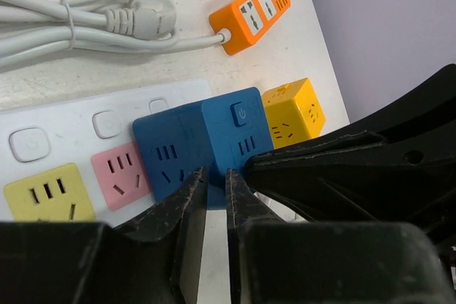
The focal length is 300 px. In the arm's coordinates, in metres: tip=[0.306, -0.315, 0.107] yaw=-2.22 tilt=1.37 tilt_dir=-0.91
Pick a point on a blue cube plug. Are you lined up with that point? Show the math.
Blue cube plug: at (202, 139)
Spot straight below the gripper: (163, 185)
Gap right in the image ~ -0.009 m, ignoring height (the point only appears right of the landing spot because of the viewpoint)
Gap up in the image ~ 0.017 m
Image right, in the arm's axes = (cos(yaw), sin(yaw)) = (cos(-2.22), sin(-2.22)) = (-0.605, -0.797)
Image up, in the arm's axes = (-sin(yaw), cos(yaw)) = (0.797, -0.605)
Move = gap right * image right + gap up * image up = -0.009 * (-0.605, -0.797) + 0.017 * (0.797, -0.605) = (0.019, -0.003) m
New position = tip + move = (0.306, -0.315) + (0.019, -0.003) = (0.325, -0.318) m
Distance to move = sqrt(0.019**2 + (-0.003)**2) = 0.019 m
Lined up (within 0.02 m)? 0.019 < 0.02, so yes
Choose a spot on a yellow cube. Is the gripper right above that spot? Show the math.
Yellow cube: at (294, 111)
Spot straight below the gripper: (163, 185)
Gap right in the image ~ 0.151 m
Gap up in the image ~ 0.102 m
Image right, in the arm's axes = (cos(yaw), sin(yaw)) = (cos(-2.22), sin(-2.22)) = (-0.605, -0.797)
Image up, in the arm's axes = (-sin(yaw), cos(yaw)) = (0.797, -0.605)
Move = gap right * image right + gap up * image up = 0.151 * (-0.605, -0.797) + 0.102 * (0.797, -0.605) = (-0.010, -0.182) m
New position = tip + move = (0.306, -0.315) + (-0.010, -0.182) = (0.296, -0.497) m
Distance to move = sqrt((-0.010)**2 + (-0.182)**2) = 0.182 m
Lined up (within 0.02 m)? 0.182 >= 0.02, so no
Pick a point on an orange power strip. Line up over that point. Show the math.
Orange power strip: at (251, 13)
Spot straight below the gripper: (163, 185)
Gap right in the image ~ 0.103 m
Gap up in the image ~ 0.209 m
Image right, in the arm's axes = (cos(yaw), sin(yaw)) = (cos(-2.22), sin(-2.22)) = (-0.605, -0.797)
Image up, in the arm's axes = (-sin(yaw), cos(yaw)) = (0.797, -0.605)
Move = gap right * image right + gap up * image up = 0.103 * (-0.605, -0.797) + 0.209 * (0.797, -0.605) = (0.104, -0.209) m
New position = tip + move = (0.306, -0.315) + (0.104, -0.209) = (0.410, -0.524) m
Distance to move = sqrt(0.104**2 + (-0.209)**2) = 0.233 m
Lined up before the move (within 0.02 m)? 0.233 >= 0.02, so no
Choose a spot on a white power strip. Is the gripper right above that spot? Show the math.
White power strip: at (66, 120)
Spot straight below the gripper: (163, 185)
Gap right in the image ~ -0.055 m
Gap up in the image ~ 0.027 m
Image right, in the arm's axes = (cos(yaw), sin(yaw)) = (cos(-2.22), sin(-2.22)) = (-0.605, -0.797)
Image up, in the arm's axes = (-sin(yaw), cos(yaw)) = (0.797, -0.605)
Move = gap right * image right + gap up * image up = -0.055 * (-0.605, -0.797) + 0.027 * (0.797, -0.605) = (0.055, 0.028) m
New position = tip + move = (0.306, -0.315) + (0.055, 0.028) = (0.361, -0.287) m
Distance to move = sqrt(0.055**2 + 0.028**2) = 0.062 m
Lined up (within 0.02 m)? 0.062 >= 0.02, so no
